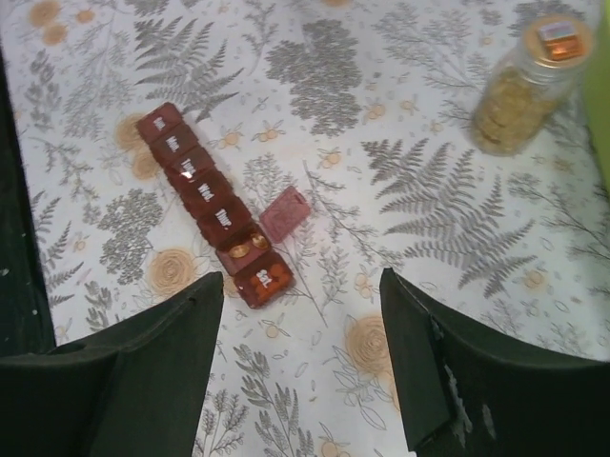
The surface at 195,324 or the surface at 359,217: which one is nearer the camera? the surface at 195,324
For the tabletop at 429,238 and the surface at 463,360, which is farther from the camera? the tabletop at 429,238
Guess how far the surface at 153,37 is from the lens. about 15.2 inches
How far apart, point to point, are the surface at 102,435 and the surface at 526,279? about 11.0 inches
